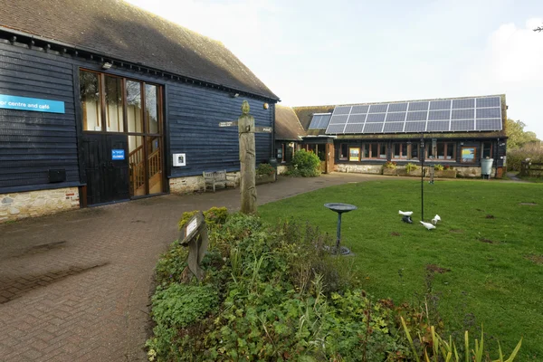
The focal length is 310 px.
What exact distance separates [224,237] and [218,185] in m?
10.5

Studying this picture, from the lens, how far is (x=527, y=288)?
4457 millimetres

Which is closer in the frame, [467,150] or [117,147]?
[117,147]

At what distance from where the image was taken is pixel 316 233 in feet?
17.9

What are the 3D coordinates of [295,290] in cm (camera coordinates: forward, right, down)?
(393, 31, 140)

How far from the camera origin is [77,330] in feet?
11.6

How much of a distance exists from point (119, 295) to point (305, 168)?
19435 mm

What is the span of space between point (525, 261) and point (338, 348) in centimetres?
479

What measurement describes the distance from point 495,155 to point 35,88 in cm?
2550

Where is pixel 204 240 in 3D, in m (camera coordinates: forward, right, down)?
(4.27, -0.93, 0.82)

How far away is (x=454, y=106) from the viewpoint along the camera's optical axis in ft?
80.5

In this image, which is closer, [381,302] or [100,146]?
[381,302]

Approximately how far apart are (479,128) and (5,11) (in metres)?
25.4

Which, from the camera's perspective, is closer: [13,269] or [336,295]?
[336,295]

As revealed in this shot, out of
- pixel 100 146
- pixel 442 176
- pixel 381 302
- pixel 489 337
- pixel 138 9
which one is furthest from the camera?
pixel 442 176

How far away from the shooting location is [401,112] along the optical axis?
86.2 feet

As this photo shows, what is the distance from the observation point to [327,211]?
32.4 ft

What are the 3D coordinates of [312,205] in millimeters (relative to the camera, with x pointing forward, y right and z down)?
(10898, 1454, 879)

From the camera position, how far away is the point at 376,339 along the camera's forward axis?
2850mm

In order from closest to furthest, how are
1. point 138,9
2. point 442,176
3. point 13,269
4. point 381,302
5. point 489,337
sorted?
point 489,337 → point 381,302 → point 13,269 → point 138,9 → point 442,176

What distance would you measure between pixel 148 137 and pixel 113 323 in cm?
1041

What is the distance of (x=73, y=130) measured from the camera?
32.6 feet

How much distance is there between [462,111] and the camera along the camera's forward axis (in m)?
23.6
